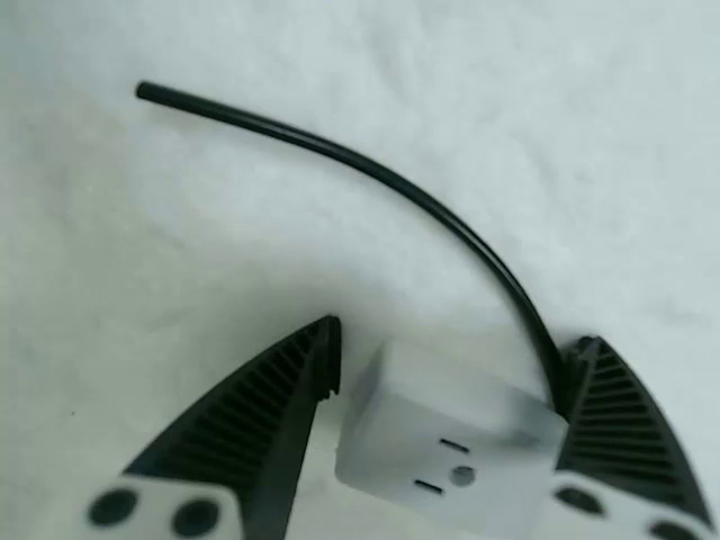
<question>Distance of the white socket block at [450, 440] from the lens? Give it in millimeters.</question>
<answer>about 108 millimeters</answer>
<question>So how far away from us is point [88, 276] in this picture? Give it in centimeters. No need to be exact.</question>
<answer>about 12 centimeters</answer>
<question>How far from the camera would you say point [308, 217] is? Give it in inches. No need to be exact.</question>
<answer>about 4 inches</answer>
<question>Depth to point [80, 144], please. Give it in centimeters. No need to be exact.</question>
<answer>about 11 centimeters</answer>
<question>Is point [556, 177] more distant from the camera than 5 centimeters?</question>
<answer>yes</answer>
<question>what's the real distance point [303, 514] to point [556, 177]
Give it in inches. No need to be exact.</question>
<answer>about 4 inches</answer>
